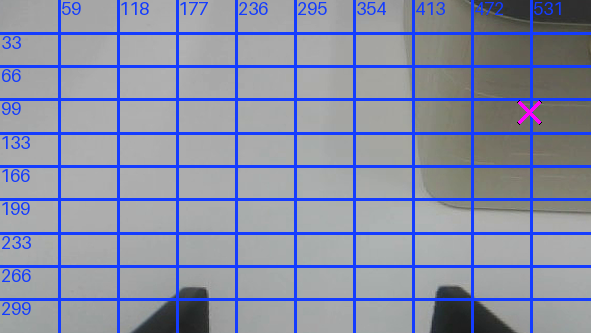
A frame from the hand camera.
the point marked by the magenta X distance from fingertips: 30 centimetres
